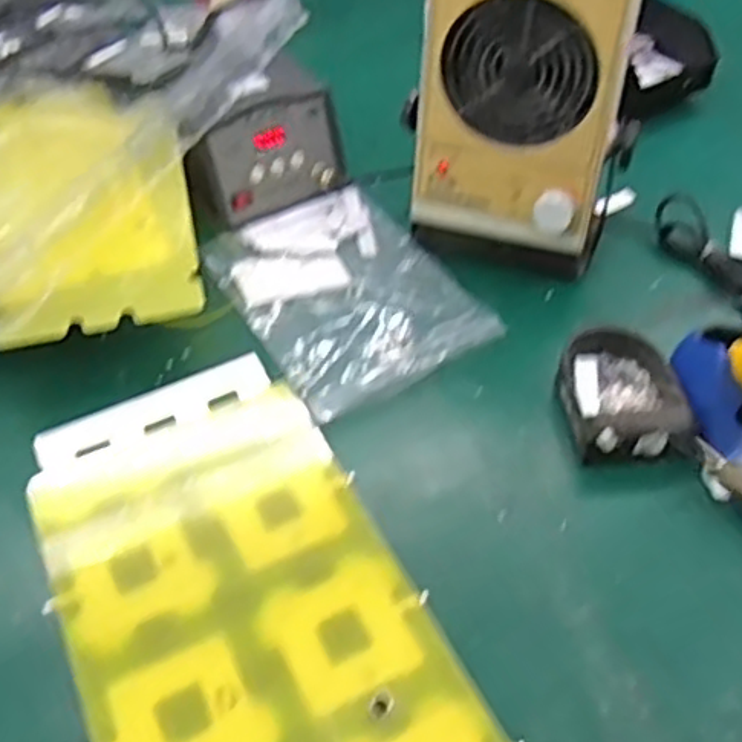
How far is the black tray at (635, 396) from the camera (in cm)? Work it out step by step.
Edges: (556, 395), (686, 395)
Real span ≈ 8.9 cm
Span in the image = 686 - 556 = 130 px
Focal length ≈ 850 px
Depth = focal length × real span / span in the image = 850 × 8.9 / 130 = 58.2 cm
